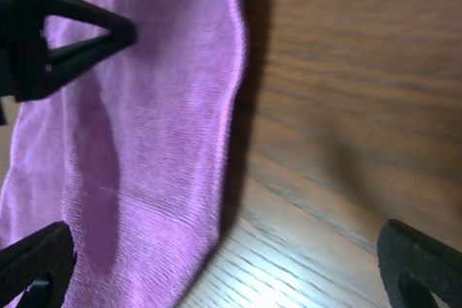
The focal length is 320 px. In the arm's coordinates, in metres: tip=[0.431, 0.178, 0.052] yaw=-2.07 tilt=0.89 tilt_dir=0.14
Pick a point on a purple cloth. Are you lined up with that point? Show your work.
Purple cloth: at (119, 142)
Going straight down, the gripper lands at: (303, 234)
Error right in the picture ≈ -0.136 m
Error up in the picture ≈ 0.058 m
Picture right, in the arm's axes = (cos(yaw), sin(yaw)) = (cos(-2.07), sin(-2.07)) = (-0.479, -0.878)
Picture up, in the arm's axes = (-sin(yaw), cos(yaw)) = (0.878, -0.479)
Move = error right × picture right + error up × picture up = -0.136 × (-0.479, -0.878) + 0.058 × (0.878, -0.479) = (0.116, 0.092) m
New position = tip + move = (0.431, 0.178) + (0.116, 0.092) = (0.547, 0.270) m
Length of the move = √(0.116² + 0.092²) = 0.148 m
Lined up (within 0.02 m)? 0.148 ≥ 0.02, so no
